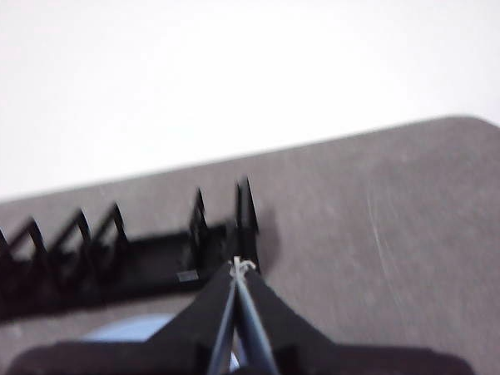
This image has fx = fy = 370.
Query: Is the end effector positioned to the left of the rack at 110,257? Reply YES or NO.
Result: NO
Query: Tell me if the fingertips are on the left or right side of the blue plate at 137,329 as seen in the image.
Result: right
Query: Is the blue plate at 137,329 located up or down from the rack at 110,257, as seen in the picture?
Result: down
